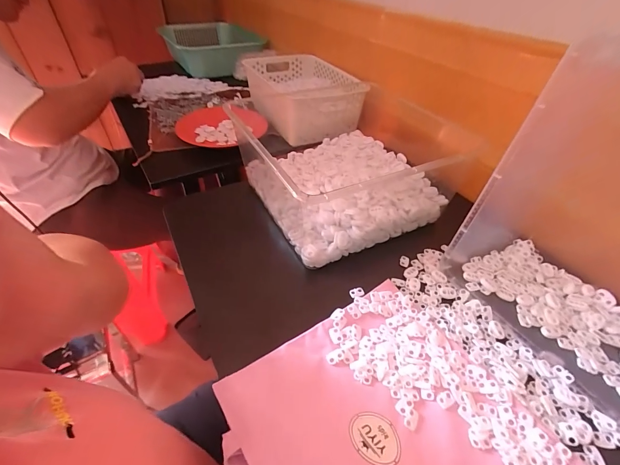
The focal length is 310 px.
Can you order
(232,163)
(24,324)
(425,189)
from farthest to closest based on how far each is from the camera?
(232,163) > (425,189) > (24,324)

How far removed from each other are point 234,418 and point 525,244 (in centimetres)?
45.3

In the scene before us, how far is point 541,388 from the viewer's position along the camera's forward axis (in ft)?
1.040

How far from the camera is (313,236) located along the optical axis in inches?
17.09

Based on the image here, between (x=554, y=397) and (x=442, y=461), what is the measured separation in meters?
0.143

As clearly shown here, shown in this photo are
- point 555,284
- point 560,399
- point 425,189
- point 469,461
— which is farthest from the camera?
point 425,189

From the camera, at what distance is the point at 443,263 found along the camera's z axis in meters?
0.428

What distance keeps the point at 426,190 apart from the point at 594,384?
1.014 ft

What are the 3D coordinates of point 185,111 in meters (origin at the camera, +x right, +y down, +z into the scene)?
(-0.302, -0.293, 0.747)

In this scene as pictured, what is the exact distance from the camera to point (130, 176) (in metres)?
0.931

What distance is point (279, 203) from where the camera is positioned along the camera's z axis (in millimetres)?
468

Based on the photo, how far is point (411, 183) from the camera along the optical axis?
505mm

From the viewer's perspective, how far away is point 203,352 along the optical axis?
0.876 m

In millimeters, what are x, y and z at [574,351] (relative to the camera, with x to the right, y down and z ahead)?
(295, 133, 343)

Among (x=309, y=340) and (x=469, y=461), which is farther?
(x=309, y=340)

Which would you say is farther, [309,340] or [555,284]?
[555,284]

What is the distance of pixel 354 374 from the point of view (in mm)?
320

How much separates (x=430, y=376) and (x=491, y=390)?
0.060 metres

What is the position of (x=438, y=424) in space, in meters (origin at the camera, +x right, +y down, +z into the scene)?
(0.122, 0.181, 0.290)

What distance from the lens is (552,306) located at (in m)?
0.379

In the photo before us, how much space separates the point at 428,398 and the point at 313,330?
135mm

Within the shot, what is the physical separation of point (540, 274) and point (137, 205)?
36.34 inches

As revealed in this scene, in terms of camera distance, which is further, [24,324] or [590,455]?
[590,455]
